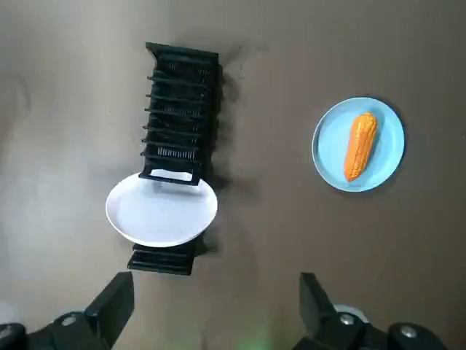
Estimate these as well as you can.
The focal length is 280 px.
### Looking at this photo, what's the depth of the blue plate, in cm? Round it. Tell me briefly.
57cm, roughly.

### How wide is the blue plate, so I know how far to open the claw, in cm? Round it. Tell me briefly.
Best guess: 18cm.

